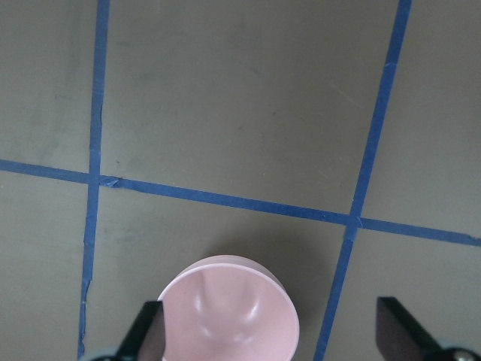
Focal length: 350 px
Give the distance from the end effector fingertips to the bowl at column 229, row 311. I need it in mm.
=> About 186 millimeters.
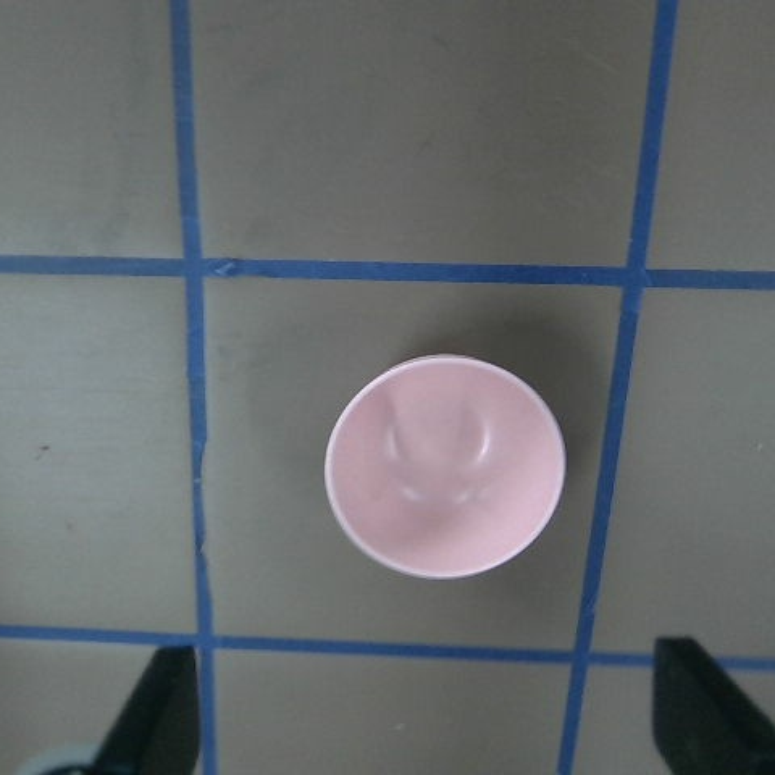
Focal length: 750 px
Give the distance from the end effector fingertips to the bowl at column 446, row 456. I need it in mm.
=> About 270 millimeters.
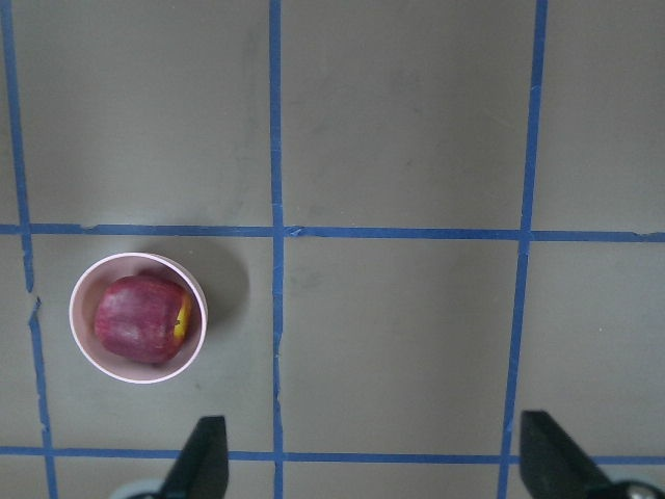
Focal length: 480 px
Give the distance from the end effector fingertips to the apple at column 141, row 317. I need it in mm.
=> About 304 millimeters.
